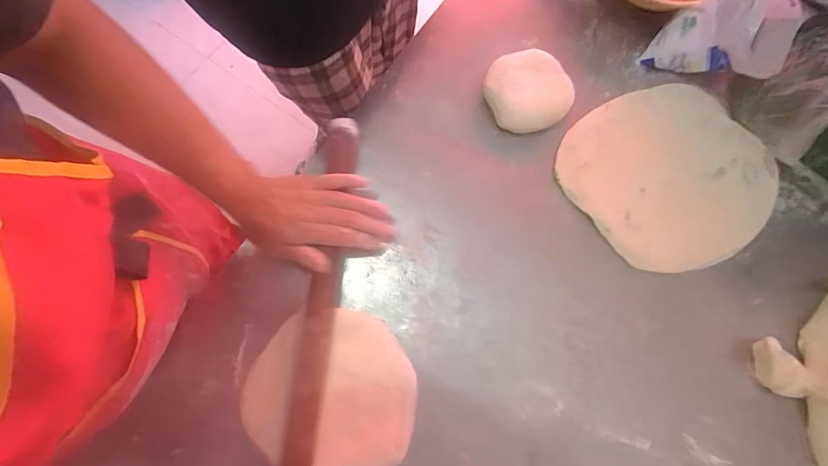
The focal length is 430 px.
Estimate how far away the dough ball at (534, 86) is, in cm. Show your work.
Edge pixels: (482, 91), (575, 91)
Physical size ≈ 11.2 cm
Size in the image = 575 - 482 = 93 px
Distance from the camera = focal length · physical size / size in the image = 430 · 11.2 / 93 = 51.8 cm
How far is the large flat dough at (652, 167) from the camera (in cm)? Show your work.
Edge pixels: (603, 103), (737, 252)
Physical size ≈ 23.5 cm
Size in the image = √((737 - 603)² + (252 - 103)²) = 200 px
Distance from the camera = focal length · physical size / size in the image = 430 · 23.5 / 200 = 50.5 cm
